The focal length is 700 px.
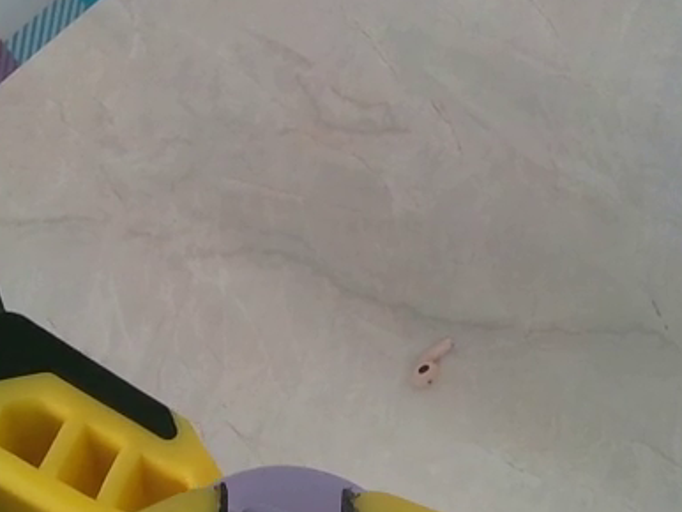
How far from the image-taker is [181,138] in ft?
1.66

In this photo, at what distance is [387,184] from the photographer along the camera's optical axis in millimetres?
454

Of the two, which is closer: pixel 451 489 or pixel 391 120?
pixel 451 489

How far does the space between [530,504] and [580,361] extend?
0.264ft

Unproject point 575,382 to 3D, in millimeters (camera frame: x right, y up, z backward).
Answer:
(121, -66, -372)

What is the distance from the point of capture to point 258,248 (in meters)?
0.45

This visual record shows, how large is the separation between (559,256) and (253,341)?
18.4 cm

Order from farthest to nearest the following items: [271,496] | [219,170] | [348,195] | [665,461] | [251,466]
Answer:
[219,170]
[348,195]
[251,466]
[665,461]
[271,496]

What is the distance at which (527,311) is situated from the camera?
396 mm

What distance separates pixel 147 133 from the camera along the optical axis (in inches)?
20.26

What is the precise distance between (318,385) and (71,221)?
22.5 centimetres

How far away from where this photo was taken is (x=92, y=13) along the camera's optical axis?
1.967 feet

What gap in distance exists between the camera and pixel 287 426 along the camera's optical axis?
1.261 feet

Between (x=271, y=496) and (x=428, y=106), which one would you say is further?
(x=428, y=106)

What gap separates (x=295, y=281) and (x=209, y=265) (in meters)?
0.06

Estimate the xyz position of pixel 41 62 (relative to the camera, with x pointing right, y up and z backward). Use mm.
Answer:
(-258, 167, -579)

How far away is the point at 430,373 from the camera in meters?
0.38

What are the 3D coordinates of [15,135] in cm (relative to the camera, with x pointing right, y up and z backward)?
(-26.4, 9.8, -54.1)

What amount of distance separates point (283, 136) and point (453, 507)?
0.27 metres

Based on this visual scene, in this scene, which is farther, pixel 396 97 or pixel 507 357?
pixel 396 97

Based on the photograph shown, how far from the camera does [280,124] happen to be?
1.626 feet

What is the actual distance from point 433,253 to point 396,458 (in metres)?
0.12

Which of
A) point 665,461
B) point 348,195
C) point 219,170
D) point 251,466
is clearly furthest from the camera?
point 219,170
